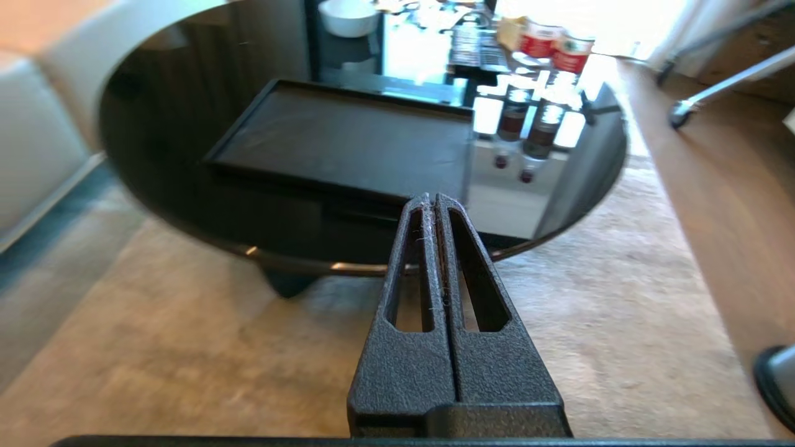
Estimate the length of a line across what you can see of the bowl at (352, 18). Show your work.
True size ≈ 12.6 cm
Edge pixels: (321, 18), (377, 18)
Apparent size = 377 - 321 = 56 px
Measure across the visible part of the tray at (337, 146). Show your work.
True size ≈ 36.3 cm
Edge pixels: (229, 129), (467, 167)
Apparent size = √((467 - 229)² + (167 - 129)²) = 241 px
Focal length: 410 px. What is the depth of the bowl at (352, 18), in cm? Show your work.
Distance from the camera = focal length · true size / apparent size = 410 · 12.6 / 56 = 92.2 cm
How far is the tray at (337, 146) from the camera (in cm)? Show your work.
Distance from the camera = focal length · true size / apparent size = 410 · 36.3 / 241 = 61.8 cm
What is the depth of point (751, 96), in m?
1.779
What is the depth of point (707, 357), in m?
0.907
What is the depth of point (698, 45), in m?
1.687
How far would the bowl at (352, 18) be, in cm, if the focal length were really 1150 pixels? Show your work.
Distance from the camera = focal length · true size / apparent size = 1150 · 12.6 / 56 = 258.8 cm
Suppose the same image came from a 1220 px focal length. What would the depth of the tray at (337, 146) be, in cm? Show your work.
Distance from the camera = focal length · true size / apparent size = 1220 · 36.3 / 241 = 183.8 cm
